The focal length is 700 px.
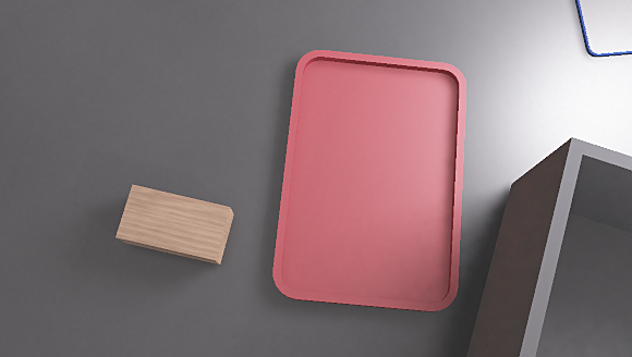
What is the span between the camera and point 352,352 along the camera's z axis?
2.214 ft

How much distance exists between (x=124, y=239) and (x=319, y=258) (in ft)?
0.60

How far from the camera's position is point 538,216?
22.62 inches

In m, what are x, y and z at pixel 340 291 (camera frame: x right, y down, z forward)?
(0.024, 0.109, 0.685)

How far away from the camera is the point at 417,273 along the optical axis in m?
0.69

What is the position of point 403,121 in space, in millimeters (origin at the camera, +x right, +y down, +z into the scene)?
(92, -60, 725)

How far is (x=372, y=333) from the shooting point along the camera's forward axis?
679 mm

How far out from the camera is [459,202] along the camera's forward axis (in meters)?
0.70

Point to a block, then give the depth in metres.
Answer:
(175, 224), 0.662 metres

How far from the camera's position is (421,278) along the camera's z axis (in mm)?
689

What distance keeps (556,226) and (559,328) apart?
0.624 feet

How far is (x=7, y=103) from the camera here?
2.381ft

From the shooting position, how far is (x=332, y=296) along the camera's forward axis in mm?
673

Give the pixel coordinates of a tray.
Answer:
[373, 183]
